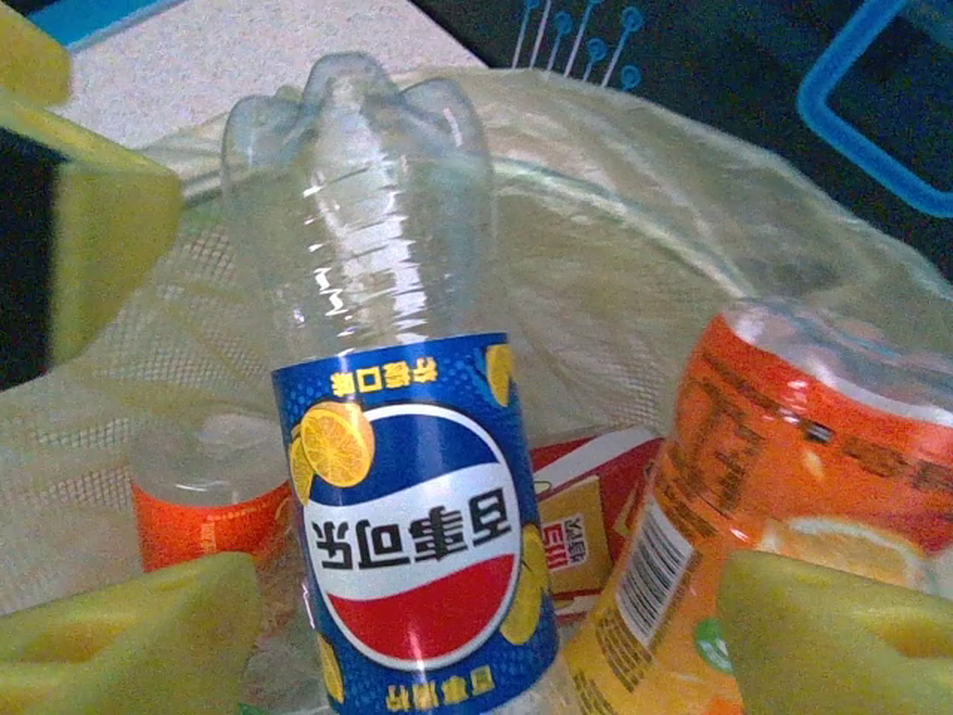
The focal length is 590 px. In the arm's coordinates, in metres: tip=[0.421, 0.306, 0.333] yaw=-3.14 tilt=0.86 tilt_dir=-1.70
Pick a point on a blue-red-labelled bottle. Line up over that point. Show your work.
Blue-red-labelled bottle: pixel (410, 493)
Spot straight below the gripper: (462, 586)
Offset right in the picture ≈ -0.012 m
Offset up in the picture ≈ 0.019 m
Picture right, in the arm's axes = (cos(yaw), sin(yaw)) = (cos(-3.14), sin(-3.14)) = (-1.000, -0.002)
Picture up, in the arm's axes = (-sin(yaw), cos(yaw)) = (0.002, -1.000)
Move = offset right × picture right + offset up × picture up = -0.012 × (-1.000, -0.002) + 0.019 × (0.002, -1.000) = (0.012, -0.019) m
Target = tip + move = (0.421, 0.306) + (0.012, -0.019) = (0.433, 0.287) m
Length of the move = √(0.012² + (-0.019)²) = 0.022 m
Already lined up (within 0.02 m)? 0.022 ≥ 0.02, so no
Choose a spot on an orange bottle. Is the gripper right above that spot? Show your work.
Orange bottle: pixel (775, 464)
Spot straight below the gripper: (462, 586)
Offset right in the picture ≈ 0.056 m
Offset up in the picture ≈ 0.021 m
Picture right, in the arm's axes = (cos(yaw), sin(yaw)) = (cos(-3.14), sin(-3.14)) = (-1.000, -0.002)
Picture up, in the arm's axes = (-sin(yaw), cos(yaw)) = (0.002, -1.000)
Move = offset right × picture right + offset up × picture up = 0.056 × (-1.000, -0.002) + 0.021 × (0.002, -1.000) = (-0.056, -0.021) m
Target = tip + move = (0.421, 0.306) + (-0.056, -0.021) = (0.365, 0.285) m
Length of the move = √((-0.056)² + (-0.021)²) = 0.060 m
Lined up (within 0.02 m)? 0.060 ≥ 0.02, so no
